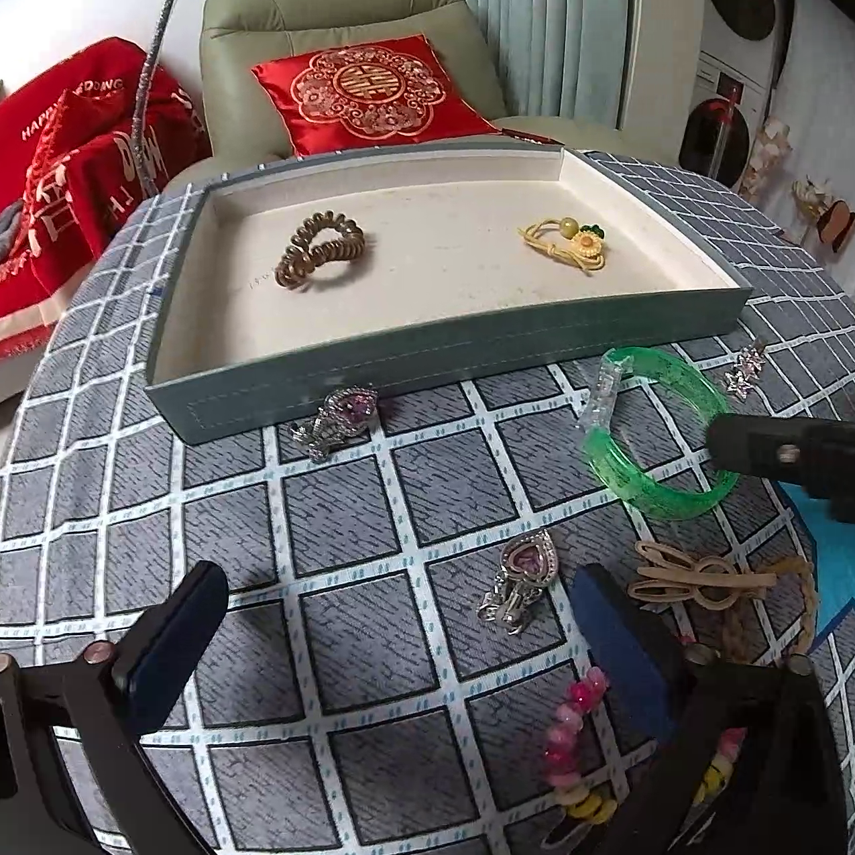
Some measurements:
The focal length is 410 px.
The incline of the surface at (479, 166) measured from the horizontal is 84°.
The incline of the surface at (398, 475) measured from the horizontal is 0°.
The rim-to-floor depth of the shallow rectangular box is 0.03 metres.
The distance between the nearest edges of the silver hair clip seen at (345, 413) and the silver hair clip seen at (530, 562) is 0.06 metres.
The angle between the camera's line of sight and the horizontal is 54°.
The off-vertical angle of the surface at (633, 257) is 89°.
